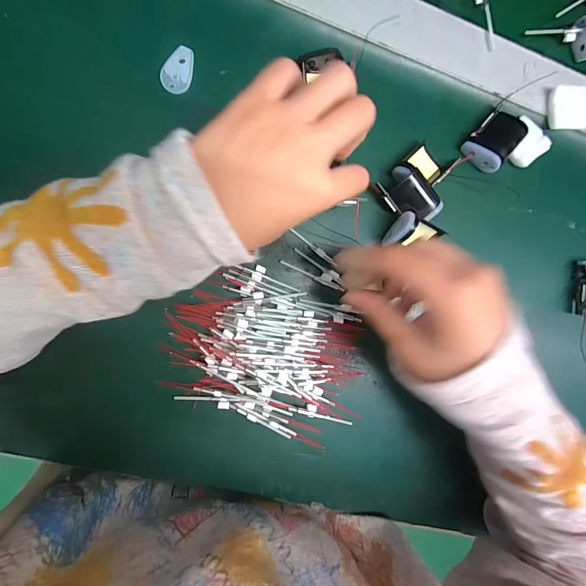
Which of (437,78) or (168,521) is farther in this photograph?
(437,78)

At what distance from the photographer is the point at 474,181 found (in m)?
0.325

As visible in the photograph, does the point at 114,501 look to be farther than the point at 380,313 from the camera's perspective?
Yes

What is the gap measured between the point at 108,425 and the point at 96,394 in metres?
0.027

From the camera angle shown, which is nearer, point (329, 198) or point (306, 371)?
point (329, 198)

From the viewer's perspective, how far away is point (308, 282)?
278 millimetres

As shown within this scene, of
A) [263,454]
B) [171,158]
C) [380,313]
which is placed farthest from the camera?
[263,454]

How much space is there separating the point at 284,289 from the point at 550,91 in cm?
29.9

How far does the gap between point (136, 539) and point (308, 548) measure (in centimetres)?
11.5

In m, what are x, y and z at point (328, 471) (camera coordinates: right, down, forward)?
(0.030, 0.156, 0.292)

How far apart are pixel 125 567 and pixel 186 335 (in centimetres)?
14.2

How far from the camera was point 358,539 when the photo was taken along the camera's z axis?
0.286 metres

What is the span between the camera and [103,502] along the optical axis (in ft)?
0.762

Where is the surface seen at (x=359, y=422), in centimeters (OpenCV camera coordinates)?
(5.8, 11.5, 29.6)

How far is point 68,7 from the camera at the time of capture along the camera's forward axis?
0.748ft

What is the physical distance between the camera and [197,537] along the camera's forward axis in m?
0.228

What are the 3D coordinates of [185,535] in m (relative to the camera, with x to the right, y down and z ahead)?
(-0.074, 0.166, 0.228)

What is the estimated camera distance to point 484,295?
0.565 ft

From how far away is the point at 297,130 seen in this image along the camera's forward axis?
0.153 m

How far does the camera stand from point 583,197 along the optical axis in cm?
32.2

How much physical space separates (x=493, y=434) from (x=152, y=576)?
0.213 metres

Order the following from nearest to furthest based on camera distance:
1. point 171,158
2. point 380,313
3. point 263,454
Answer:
1. point 171,158
2. point 380,313
3. point 263,454

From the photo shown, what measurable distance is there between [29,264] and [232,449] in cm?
21.1
